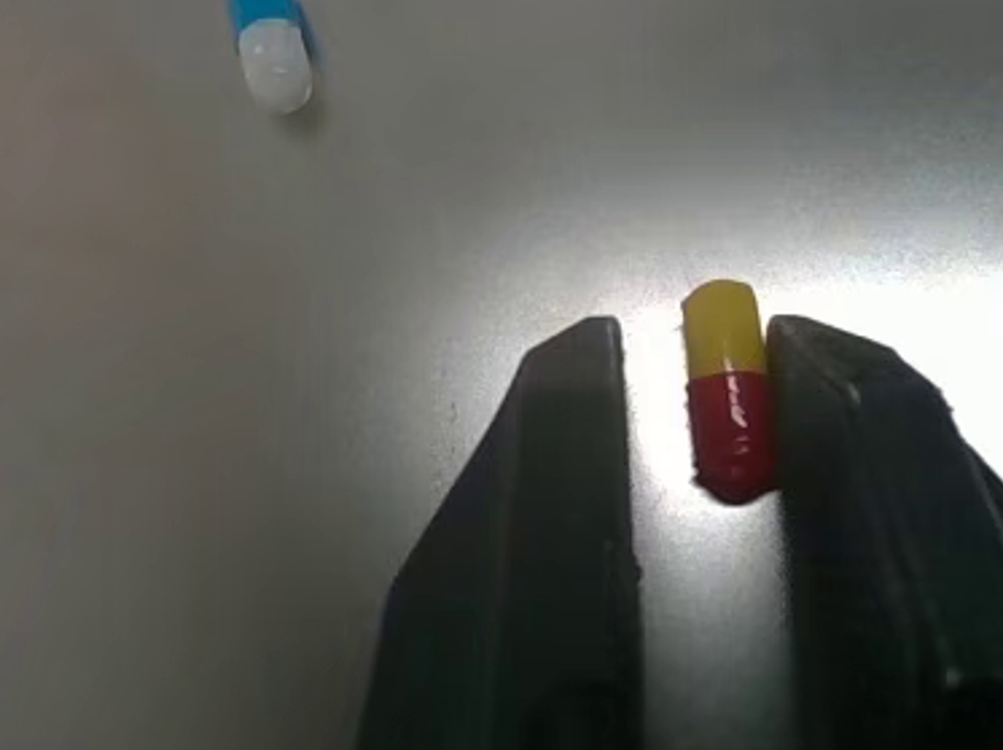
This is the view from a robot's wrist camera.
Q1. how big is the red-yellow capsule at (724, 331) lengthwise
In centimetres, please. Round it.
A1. 2 centimetres.

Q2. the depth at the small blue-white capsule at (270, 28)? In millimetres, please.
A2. 115 millimetres.

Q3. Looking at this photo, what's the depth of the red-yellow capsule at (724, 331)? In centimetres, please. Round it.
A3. 10 centimetres.

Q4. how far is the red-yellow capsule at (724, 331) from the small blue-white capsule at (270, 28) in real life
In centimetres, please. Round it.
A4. 6 centimetres.

